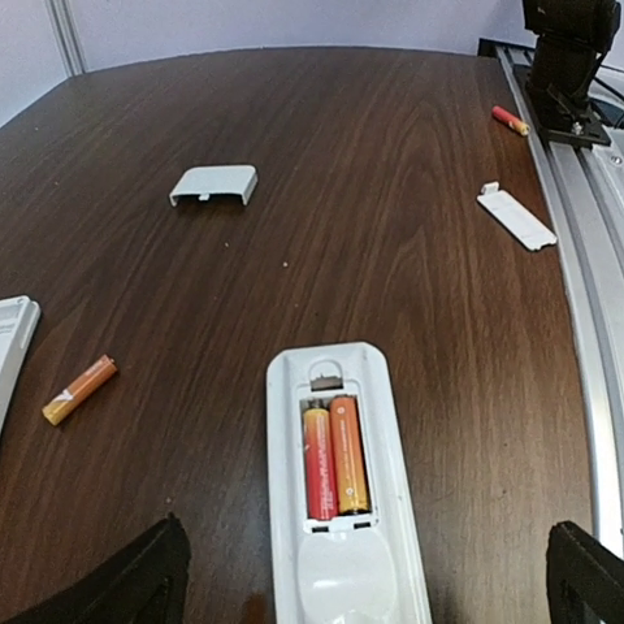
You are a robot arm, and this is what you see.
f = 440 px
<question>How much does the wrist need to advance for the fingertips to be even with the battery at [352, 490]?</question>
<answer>4.0 cm.</answer>
